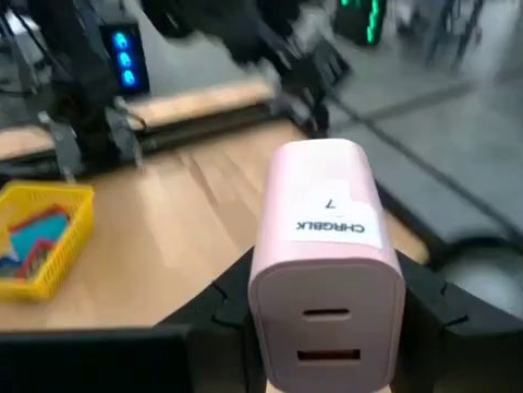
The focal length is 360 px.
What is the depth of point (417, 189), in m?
1.934
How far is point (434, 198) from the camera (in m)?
1.891
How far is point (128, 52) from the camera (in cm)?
220.2
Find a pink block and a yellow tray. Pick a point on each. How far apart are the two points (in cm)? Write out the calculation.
Pink block: at (323, 262), depth ≈ 6.3 cm
Yellow tray: at (19, 240), depth ≈ 42.2 cm
Offset across the image ≈ 33.4 cm
Depth offset = 42.2 − 6.3 = 35.9 cm
Total distance = √(offset across the image² + depth offset²) = √(33.4² + 35.9²) = 49.0 cm
